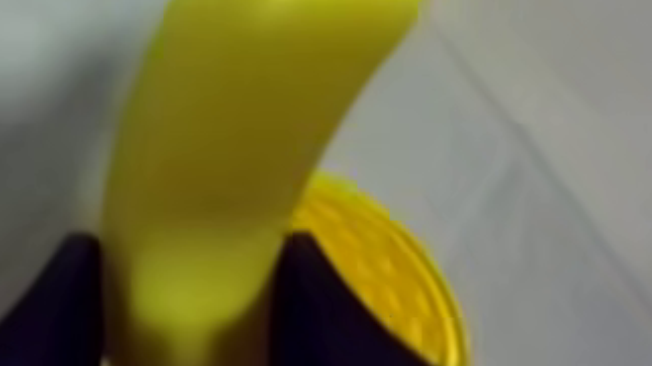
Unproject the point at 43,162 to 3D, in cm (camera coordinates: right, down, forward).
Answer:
(-15.6, -1.0, 41.6)

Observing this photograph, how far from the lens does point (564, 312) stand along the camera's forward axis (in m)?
0.59

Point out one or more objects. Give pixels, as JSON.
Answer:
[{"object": "banana", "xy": [285, 122]}]

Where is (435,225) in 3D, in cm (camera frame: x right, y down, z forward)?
(7.5, 2.9, 53.5)

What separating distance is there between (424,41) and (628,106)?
6.00 inches

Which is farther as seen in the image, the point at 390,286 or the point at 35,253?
the point at 390,286

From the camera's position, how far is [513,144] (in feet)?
1.90

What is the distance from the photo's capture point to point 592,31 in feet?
1.59

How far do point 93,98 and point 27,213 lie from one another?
0.252 feet

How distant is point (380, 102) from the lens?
52.4 cm

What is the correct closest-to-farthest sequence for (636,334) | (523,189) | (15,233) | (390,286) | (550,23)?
(15,233) → (390,286) → (550,23) → (523,189) → (636,334)

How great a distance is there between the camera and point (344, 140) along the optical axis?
0.51 metres

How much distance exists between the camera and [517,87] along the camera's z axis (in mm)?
554

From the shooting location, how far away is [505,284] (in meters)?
0.56

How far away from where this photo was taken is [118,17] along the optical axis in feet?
1.46

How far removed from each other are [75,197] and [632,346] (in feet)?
1.55

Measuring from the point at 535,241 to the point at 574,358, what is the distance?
104 mm

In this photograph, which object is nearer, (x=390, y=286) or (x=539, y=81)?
(x=390, y=286)
